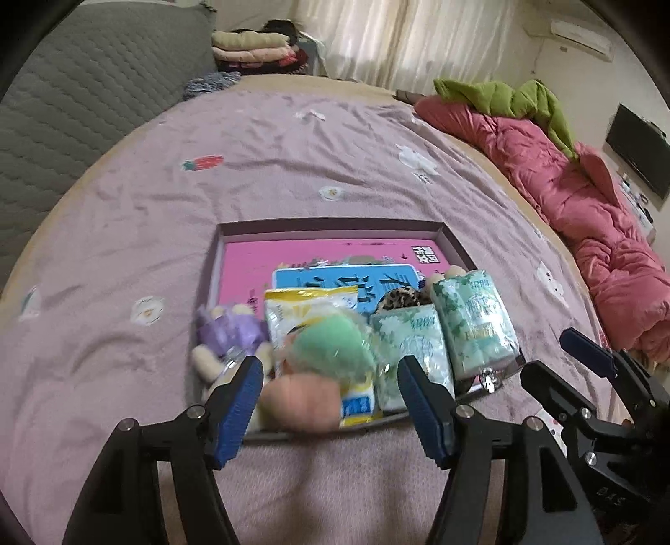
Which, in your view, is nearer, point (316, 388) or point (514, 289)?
point (316, 388)

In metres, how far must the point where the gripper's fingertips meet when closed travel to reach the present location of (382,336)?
0.070

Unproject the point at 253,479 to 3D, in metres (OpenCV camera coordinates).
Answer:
(-0.058, 0.138, 0.148)

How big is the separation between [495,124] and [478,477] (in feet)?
3.490

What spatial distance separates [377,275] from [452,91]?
90.8cm

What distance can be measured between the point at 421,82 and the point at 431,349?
9.655ft

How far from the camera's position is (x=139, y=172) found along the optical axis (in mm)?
336

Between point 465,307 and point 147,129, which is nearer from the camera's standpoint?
point 465,307

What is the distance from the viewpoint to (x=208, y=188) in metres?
0.336

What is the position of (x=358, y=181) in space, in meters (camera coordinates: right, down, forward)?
(0.042, -0.179, 0.386)

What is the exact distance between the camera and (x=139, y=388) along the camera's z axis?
0.171 metres

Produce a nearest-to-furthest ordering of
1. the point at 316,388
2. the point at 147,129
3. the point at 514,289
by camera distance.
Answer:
1. the point at 316,388
2. the point at 514,289
3. the point at 147,129

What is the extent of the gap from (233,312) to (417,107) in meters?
1.085

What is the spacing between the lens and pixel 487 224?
39.6 centimetres

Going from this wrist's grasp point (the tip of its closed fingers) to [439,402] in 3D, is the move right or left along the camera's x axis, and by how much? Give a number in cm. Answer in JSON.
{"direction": "right", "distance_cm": 3.9}

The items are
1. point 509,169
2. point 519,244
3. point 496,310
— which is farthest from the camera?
point 509,169

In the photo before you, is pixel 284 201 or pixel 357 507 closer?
pixel 357 507

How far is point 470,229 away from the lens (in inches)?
14.52

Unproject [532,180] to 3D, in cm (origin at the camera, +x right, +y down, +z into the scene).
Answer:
(62.9, -35.6, 56.8)

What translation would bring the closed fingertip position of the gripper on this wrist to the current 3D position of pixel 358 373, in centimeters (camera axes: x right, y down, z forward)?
(1.6, 1.4, 2.1)

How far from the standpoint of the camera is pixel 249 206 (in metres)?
0.329

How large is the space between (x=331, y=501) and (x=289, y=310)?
0.156m

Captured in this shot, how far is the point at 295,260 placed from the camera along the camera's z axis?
28.6 cm

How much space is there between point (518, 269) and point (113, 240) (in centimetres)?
60.7

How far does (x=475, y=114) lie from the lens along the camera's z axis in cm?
68.0

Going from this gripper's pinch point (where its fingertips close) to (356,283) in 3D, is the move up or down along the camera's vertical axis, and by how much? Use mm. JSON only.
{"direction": "up", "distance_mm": 45}

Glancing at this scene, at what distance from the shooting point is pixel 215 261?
0.253 meters
